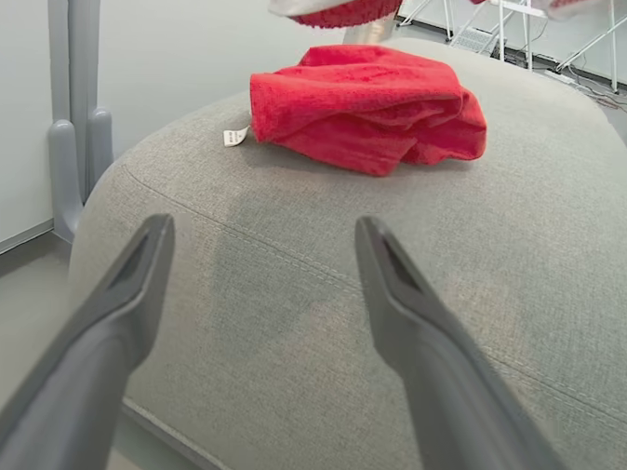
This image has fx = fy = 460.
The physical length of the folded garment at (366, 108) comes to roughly 19.6 cm.
